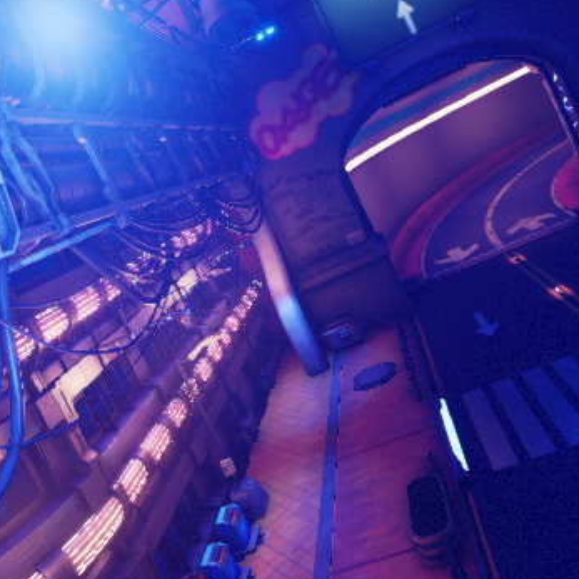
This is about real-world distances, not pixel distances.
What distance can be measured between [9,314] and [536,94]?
67633 millimetres

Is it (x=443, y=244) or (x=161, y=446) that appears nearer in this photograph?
(x=161, y=446)

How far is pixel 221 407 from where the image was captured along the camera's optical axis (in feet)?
73.4

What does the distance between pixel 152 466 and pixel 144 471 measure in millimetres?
322

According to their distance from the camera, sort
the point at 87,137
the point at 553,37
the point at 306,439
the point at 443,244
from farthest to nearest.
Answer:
the point at 443,244 > the point at 553,37 > the point at 306,439 > the point at 87,137

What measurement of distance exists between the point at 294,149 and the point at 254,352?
11607mm

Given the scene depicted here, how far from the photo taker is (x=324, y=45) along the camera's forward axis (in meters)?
26.8

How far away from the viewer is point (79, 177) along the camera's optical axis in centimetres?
1069

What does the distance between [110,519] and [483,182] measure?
5078cm

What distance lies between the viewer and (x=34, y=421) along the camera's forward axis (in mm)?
12500

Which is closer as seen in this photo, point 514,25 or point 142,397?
point 142,397

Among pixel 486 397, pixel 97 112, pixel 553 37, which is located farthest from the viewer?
pixel 553 37

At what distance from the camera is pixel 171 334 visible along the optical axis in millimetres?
22199

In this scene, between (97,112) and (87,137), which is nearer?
(87,137)

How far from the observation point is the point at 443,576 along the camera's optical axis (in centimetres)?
1357

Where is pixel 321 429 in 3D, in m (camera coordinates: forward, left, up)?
(22.49, -1.18, -5.42)

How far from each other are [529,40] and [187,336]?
22787mm

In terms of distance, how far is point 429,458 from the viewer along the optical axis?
16004 mm

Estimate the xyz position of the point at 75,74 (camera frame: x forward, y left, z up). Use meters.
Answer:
(10.64, 4.59, 4.61)

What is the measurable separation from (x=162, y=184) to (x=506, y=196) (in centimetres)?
3738

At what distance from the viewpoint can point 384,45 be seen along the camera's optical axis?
25.9 metres

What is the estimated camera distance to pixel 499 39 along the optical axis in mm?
27073

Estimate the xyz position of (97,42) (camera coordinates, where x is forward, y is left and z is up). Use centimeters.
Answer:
(1186, 462, 593)
